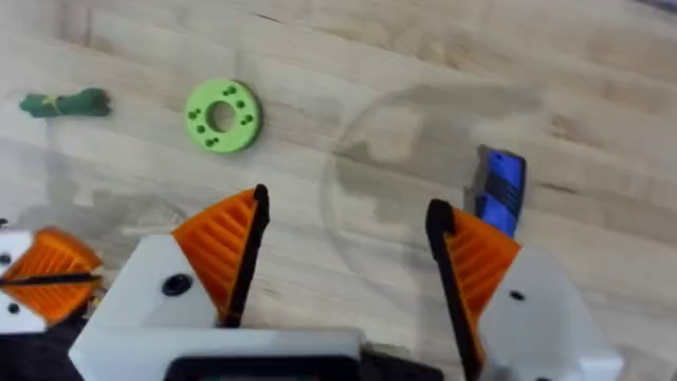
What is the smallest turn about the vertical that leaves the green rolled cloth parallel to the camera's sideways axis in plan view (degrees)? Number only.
2
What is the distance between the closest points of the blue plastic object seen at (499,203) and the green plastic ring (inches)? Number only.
10.4
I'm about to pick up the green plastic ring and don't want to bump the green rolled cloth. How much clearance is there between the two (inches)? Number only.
4.1
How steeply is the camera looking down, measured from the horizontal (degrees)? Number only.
78
